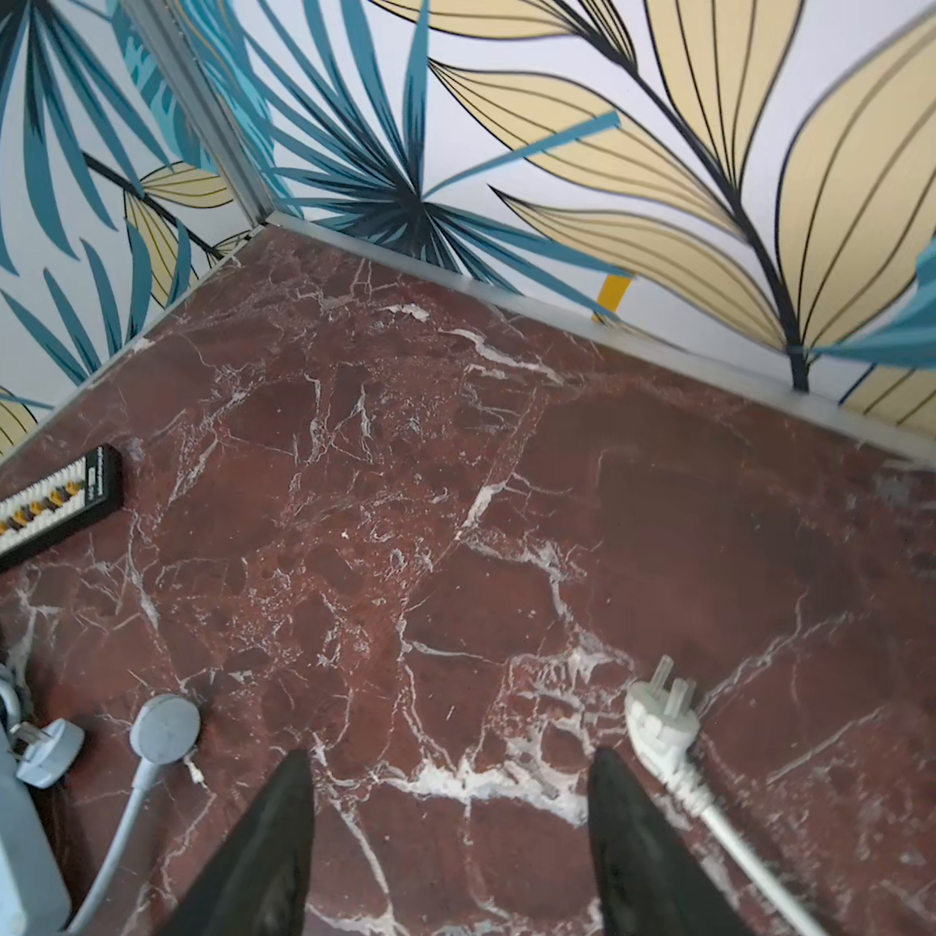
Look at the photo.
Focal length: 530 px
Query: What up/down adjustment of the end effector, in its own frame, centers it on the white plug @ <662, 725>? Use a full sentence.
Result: For the arm to point straight at the white plug @ <662, 725>, its up/down shift in gripper coordinates is 13.7 centimetres down.
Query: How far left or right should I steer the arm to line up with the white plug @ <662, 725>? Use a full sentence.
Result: The arm's lateral step to align the jaws with the white plug @ <662, 725> is 10.6 centimetres right.
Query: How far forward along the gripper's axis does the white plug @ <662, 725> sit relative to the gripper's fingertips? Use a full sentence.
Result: The axial distance from the jaws to the white plug @ <662, 725> is 12.3 centimetres.
